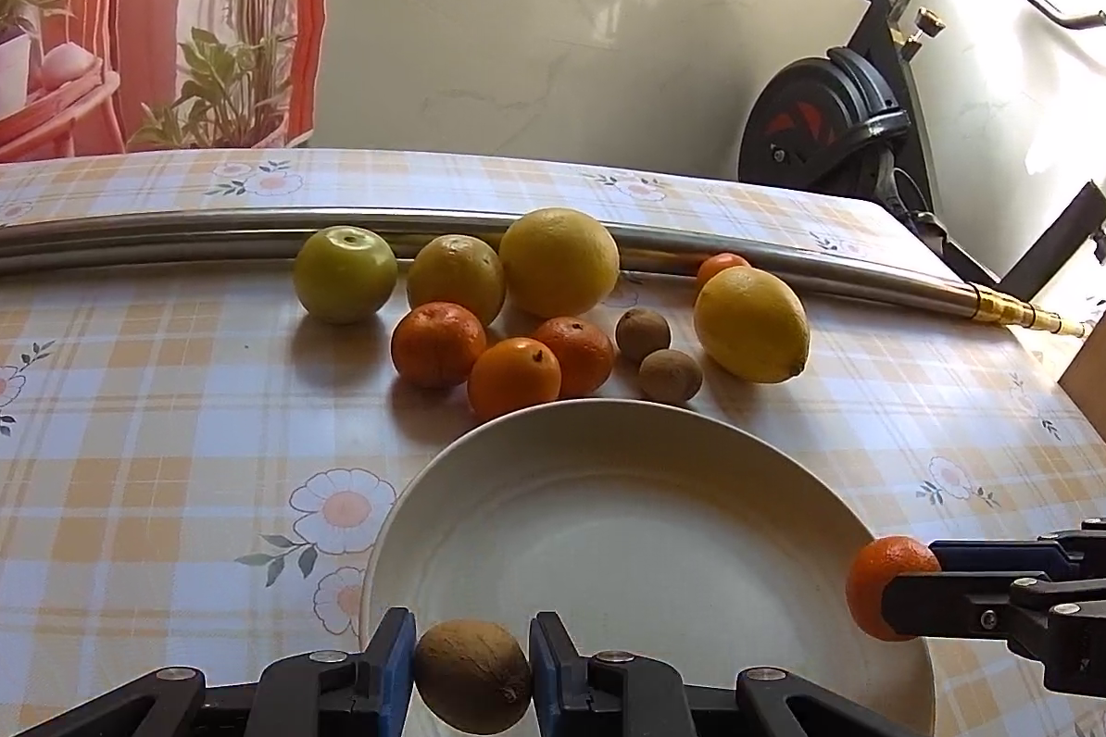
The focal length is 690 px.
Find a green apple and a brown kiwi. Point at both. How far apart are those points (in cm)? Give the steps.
Green apple: pixel (345, 273), depth: about 29.3 cm
Brown kiwi: pixel (472, 677), depth: about 13.1 cm
Difference in the image plane: about 13.7 cm
Depth difference = 29.3 - 13.1 = 16.2 cm
Straight-line distance = sqrt(difference in the image plane^2 + depth difference^2) = sqrt(13.7^2 + 16.2^2) = 21.2 cm
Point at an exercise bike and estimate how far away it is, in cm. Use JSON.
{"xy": [897, 113], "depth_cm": 90.4}
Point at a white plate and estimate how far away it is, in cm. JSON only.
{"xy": [648, 474], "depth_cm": 26.9}
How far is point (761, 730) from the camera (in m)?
0.079
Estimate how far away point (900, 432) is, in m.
0.333
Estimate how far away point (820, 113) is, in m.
1.085
